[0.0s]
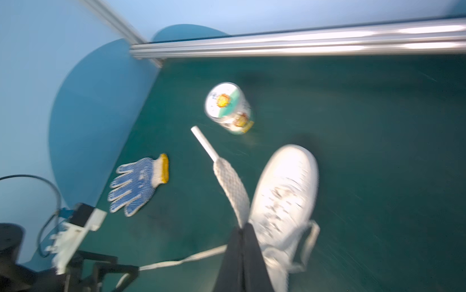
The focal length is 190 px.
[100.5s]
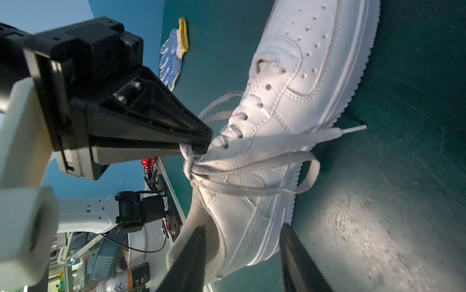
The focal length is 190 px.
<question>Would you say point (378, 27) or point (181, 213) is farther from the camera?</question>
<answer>That's point (181, 213).</answer>
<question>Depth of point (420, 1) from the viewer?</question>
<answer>Its depth is about 10.8 centimetres.</answer>
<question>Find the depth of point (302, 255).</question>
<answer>7.5 centimetres.</answer>
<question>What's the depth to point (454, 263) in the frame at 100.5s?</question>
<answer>It's roughly 11.3 centimetres from the lens.</answer>
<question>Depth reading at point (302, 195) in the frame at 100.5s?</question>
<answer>Roughly 19.4 centimetres.</answer>
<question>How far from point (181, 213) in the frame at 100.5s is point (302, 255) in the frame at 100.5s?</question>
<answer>Best guess: 46.3 centimetres.</answer>
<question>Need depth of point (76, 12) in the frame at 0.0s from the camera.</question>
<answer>Its depth is about 51.6 centimetres.</answer>
